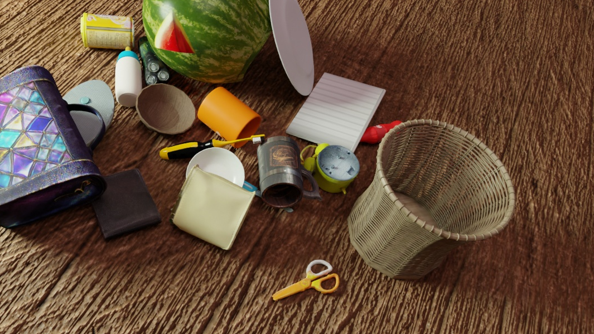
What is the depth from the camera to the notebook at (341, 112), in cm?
107.3
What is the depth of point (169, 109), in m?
0.97
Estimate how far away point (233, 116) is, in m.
0.96
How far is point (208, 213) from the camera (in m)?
0.82
